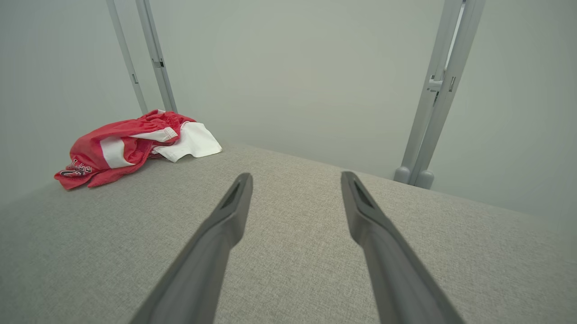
Euclidean distance point x=504, y=183 to point x=482, y=172 (cm)	5.6
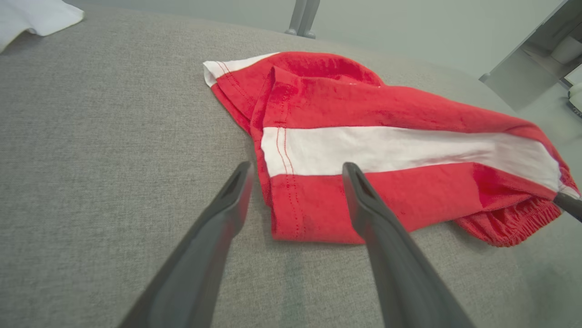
Euclidean distance point x=298, y=166 to point x=113, y=90 (cm)	16.2
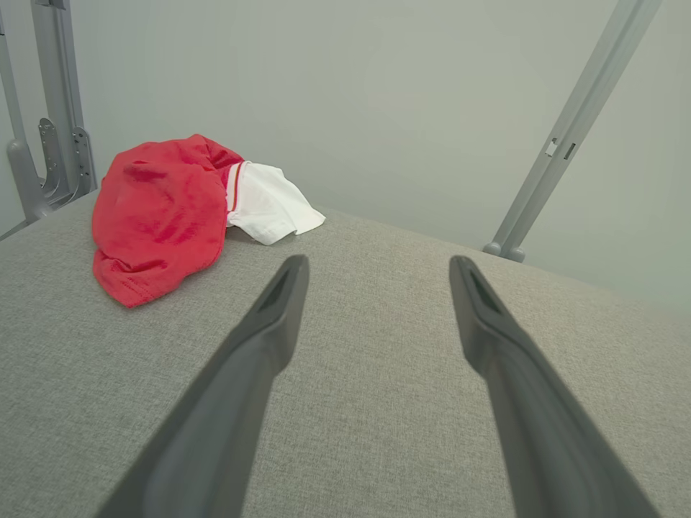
Euclidean distance point x=122, y=405 to point x=321, y=434 (cm)	12.0
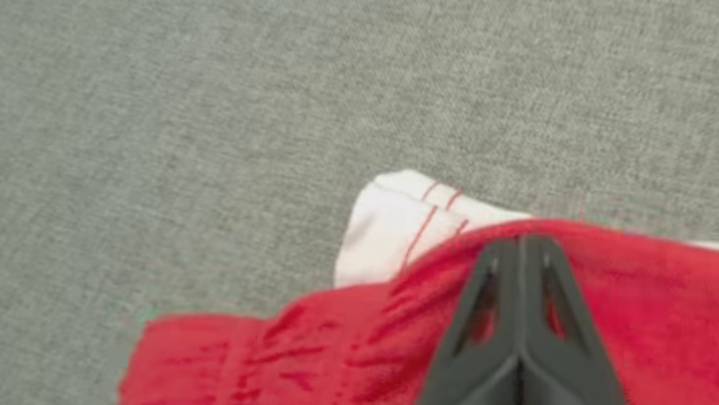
Euclidean distance point x=214, y=66 to point x=389, y=12 (cm)	4.2
